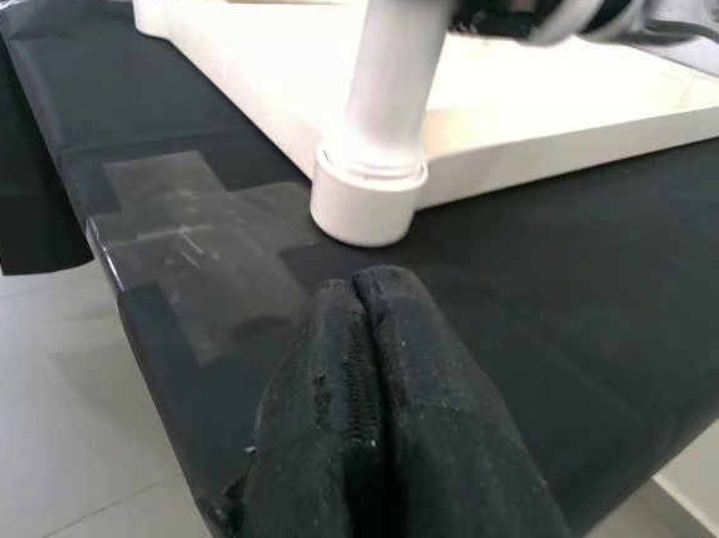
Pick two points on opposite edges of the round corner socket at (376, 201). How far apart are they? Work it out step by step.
Real size ~ 5.1 cm
Opposite edges: (313, 190), (414, 209)
Apparent size = sqrt((414 - 313)**2 + (209 - 190)**2) = 103 px
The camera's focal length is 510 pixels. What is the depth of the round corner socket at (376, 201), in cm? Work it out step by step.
Depth = focal length * real size / apparent size = 510 * 5.1 / 103 = 25.3 cm
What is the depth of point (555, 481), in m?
0.173
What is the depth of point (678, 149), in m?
0.439
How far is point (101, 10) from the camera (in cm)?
48.1
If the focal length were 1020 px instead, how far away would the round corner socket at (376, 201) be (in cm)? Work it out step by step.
Depth = focal length * real size / apparent size = 1020 * 5.1 / 103 = 50.5 cm
